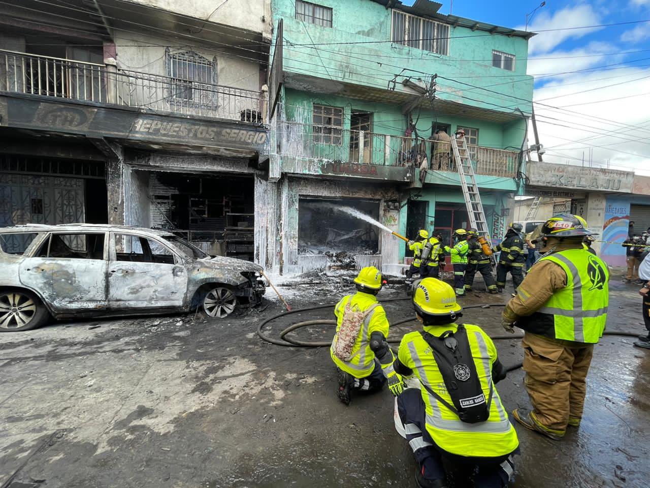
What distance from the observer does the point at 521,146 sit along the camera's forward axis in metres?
12.3

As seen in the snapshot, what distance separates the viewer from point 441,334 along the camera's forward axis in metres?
1.78

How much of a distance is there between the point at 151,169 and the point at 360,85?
714 cm

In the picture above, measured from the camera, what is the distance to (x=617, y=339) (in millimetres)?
4777

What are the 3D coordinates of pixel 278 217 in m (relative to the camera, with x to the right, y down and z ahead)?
(-1.59, -0.90, 9.92)

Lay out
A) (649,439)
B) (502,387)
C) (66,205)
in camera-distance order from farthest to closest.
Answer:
(66,205), (502,387), (649,439)

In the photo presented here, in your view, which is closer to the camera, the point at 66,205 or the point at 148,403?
the point at 148,403

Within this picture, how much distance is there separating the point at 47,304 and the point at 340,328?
498 centimetres

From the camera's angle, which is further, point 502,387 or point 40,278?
point 40,278

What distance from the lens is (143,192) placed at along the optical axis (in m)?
9.76

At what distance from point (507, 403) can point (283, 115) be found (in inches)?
377

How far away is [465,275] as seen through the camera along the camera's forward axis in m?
8.23

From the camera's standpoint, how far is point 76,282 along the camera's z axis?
15.5ft

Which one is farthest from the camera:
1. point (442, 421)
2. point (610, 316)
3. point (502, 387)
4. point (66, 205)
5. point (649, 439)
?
point (66, 205)

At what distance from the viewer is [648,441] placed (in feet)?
8.04

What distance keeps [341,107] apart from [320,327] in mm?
8542

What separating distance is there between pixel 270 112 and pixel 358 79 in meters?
3.48

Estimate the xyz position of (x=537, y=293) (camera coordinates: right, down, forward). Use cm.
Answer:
(166, 38, 229)

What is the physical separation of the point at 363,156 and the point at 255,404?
943cm

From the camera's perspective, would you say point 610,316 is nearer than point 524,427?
No

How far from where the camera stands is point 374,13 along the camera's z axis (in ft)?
33.1

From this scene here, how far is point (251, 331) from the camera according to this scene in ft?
15.8

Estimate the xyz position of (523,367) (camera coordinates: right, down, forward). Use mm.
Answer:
(1717, 1066, 2533)
